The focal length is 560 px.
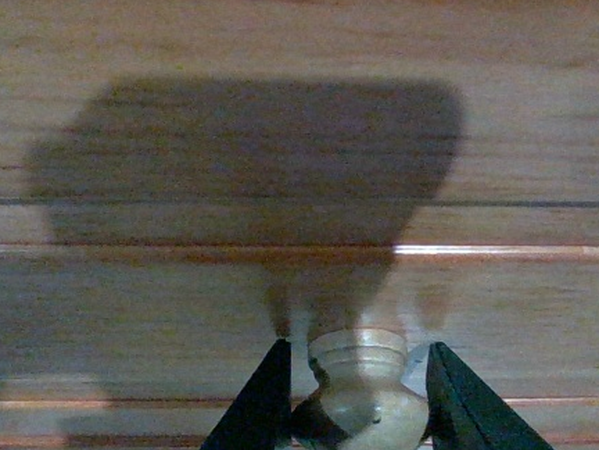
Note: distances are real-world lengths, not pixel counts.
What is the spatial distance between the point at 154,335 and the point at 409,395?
0.043 metres

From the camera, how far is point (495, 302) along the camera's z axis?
0.084 m

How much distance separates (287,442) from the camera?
85mm

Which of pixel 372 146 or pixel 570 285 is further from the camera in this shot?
pixel 570 285

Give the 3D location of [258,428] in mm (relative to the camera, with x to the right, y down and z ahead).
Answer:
(-5, 27, 72)

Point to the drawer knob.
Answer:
[362, 397]

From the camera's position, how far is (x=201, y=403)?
0.123 metres

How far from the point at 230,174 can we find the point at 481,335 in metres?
0.056

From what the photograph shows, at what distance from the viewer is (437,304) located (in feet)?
0.280

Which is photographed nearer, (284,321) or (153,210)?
(153,210)

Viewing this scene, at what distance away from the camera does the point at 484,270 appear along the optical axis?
7.7 centimetres

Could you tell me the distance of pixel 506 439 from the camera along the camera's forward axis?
7.1 centimetres

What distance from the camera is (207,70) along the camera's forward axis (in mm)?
53

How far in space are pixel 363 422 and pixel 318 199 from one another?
3.9 centimetres

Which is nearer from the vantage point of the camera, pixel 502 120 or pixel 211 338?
pixel 502 120

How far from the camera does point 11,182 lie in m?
0.062

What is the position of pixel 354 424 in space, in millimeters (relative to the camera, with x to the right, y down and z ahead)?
(8, 31, 84)

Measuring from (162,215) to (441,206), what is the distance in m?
0.033
